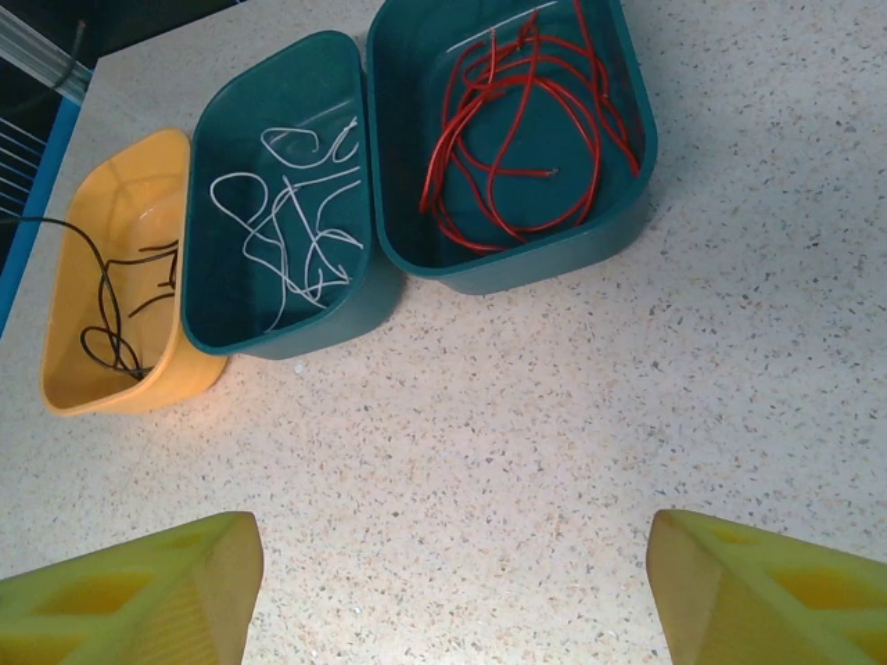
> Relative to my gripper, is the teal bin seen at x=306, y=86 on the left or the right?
left
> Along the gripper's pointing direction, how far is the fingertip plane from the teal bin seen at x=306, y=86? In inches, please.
16.9 in
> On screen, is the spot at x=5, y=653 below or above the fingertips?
below
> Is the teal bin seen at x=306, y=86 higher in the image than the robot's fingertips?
yes
